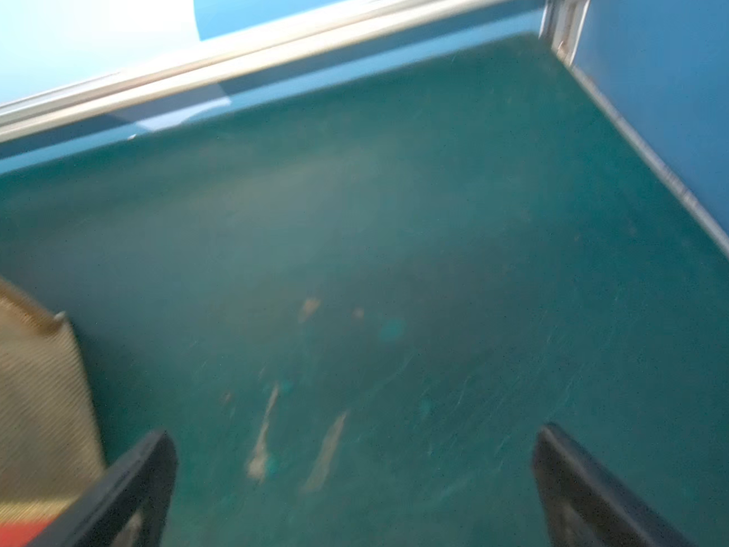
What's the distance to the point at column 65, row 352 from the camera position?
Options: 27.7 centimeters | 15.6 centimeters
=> 27.7 centimeters
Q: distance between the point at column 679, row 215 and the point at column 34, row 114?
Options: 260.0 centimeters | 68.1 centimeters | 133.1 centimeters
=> 68.1 centimeters
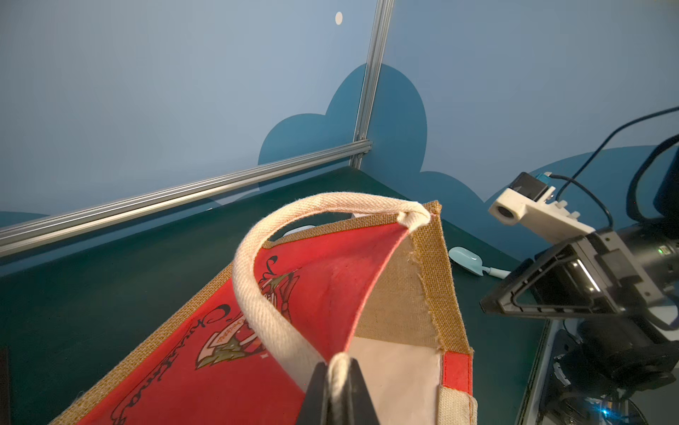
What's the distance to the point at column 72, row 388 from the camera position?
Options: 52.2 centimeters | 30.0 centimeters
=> 30.0 centimeters
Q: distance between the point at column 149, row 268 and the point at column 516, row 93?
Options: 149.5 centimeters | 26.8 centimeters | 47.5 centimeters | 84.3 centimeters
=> 84.3 centimeters
